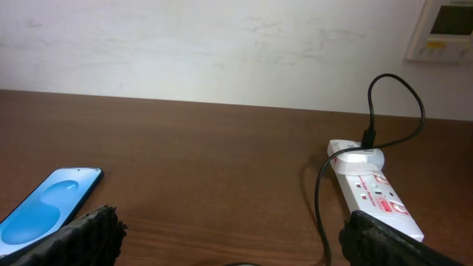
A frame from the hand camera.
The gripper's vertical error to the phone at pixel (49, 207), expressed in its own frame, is 6in down.
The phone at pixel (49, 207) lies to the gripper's left.
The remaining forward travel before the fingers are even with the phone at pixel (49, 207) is 6in.
